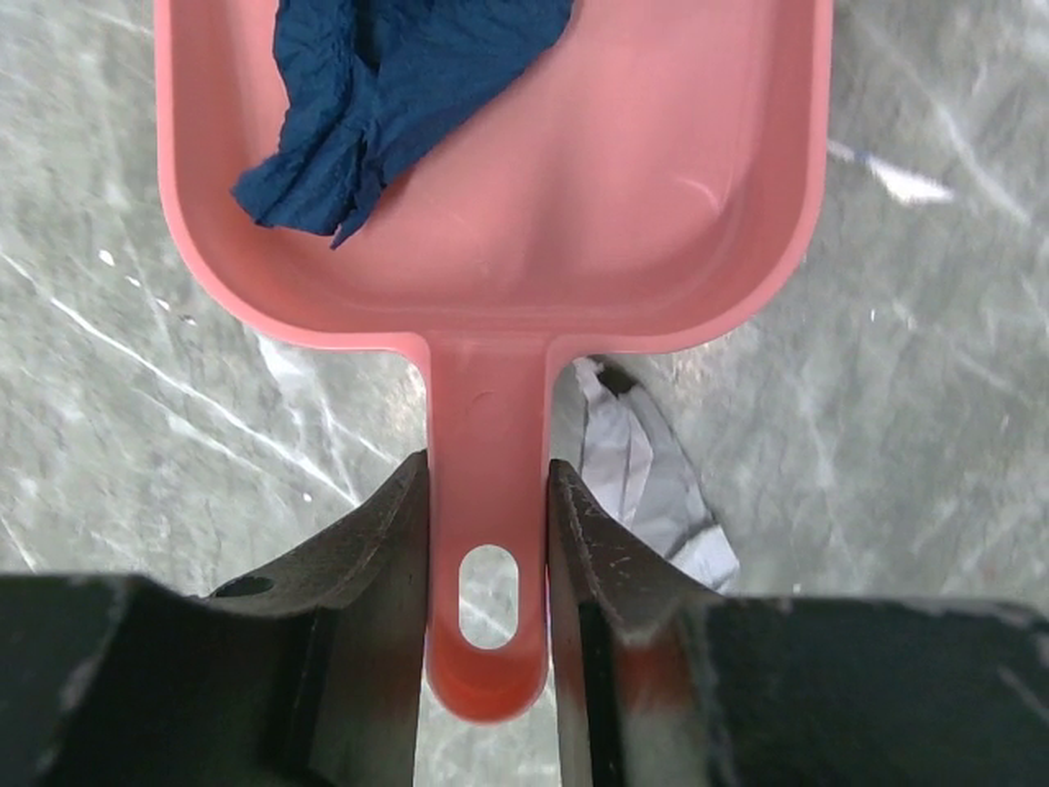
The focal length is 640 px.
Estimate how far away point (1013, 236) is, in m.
0.169
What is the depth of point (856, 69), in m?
0.159
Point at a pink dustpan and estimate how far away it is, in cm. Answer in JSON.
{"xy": [625, 205], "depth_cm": 16.0}
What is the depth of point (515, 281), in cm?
16.4
